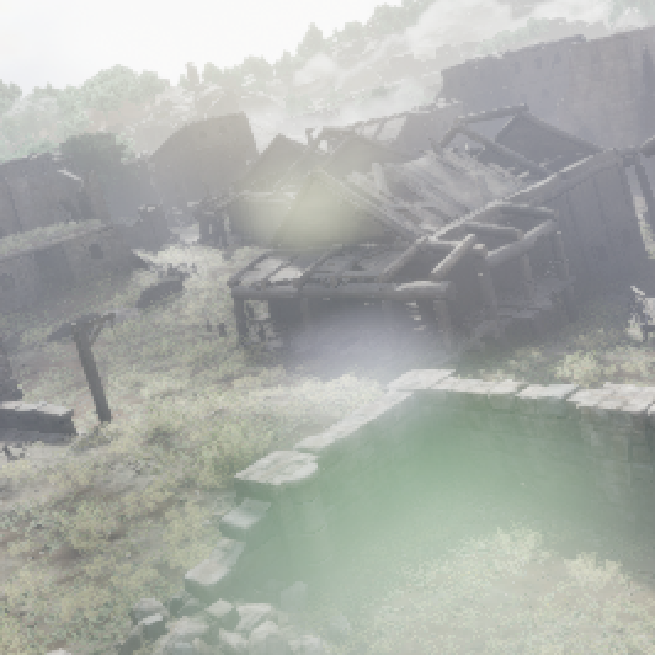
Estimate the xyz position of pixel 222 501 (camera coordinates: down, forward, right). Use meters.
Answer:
(4.03, 18.88, -2.46)

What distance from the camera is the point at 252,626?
13106 millimetres

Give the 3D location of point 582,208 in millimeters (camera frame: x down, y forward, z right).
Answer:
(-5349, 34432, 11263)

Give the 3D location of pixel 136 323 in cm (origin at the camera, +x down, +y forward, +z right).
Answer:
(-27, 3737, -901)

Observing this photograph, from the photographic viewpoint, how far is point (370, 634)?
13.3 metres

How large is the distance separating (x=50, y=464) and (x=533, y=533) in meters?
12.6

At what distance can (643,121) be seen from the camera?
181 ft

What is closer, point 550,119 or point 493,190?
point 493,190

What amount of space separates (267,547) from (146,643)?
2.68 metres

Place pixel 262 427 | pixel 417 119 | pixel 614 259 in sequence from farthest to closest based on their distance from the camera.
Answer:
pixel 417 119 > pixel 614 259 > pixel 262 427

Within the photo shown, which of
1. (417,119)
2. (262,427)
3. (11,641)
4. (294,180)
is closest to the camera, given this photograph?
(11,641)

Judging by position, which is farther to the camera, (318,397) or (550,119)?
(550,119)

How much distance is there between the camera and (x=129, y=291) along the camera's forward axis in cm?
4050

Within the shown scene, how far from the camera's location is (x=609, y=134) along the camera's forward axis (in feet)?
184

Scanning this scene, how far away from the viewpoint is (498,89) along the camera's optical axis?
230 feet

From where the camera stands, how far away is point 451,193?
3146cm

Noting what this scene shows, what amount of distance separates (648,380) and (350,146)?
27.0 meters

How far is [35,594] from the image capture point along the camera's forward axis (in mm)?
16023

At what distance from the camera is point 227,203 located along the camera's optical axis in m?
52.9

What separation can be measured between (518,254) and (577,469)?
12781 millimetres

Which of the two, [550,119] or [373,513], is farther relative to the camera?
[550,119]

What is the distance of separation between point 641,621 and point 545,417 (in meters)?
4.62

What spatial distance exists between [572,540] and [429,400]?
14.4 feet
